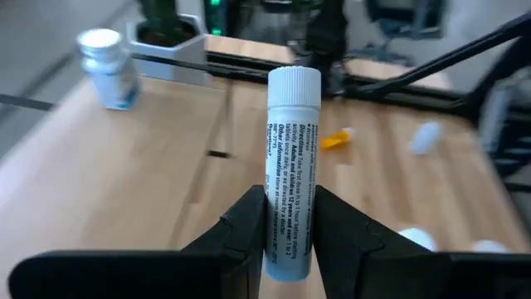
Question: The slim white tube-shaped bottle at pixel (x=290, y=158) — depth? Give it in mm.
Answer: From where the picture was taken, the slim white tube-shaped bottle at pixel (x=290, y=158) is about 91 millimetres away.

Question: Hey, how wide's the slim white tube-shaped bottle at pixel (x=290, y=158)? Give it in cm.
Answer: From the image, the width of the slim white tube-shaped bottle at pixel (x=290, y=158) is estimated at 1.7 centimetres.

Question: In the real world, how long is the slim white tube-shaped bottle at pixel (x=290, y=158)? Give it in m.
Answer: Lengthwise, the slim white tube-shaped bottle at pixel (x=290, y=158) comes in at around 0.074 metres.

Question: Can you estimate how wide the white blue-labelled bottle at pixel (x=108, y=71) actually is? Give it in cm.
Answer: A gripper closing on the white blue-labelled bottle at pixel (x=108, y=71) needs an opening of about 4.9 centimetres.

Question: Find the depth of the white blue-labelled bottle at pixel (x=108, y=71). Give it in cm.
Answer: The estimated depth of the white blue-labelled bottle at pixel (x=108, y=71) from the camera is 29.5 centimetres.

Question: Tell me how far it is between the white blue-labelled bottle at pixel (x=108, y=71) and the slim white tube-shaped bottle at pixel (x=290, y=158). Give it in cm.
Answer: The slim white tube-shaped bottle at pixel (x=290, y=158) lies at a distance from the white blue-labelled bottle at pixel (x=108, y=71) of about 28.9 centimetres.

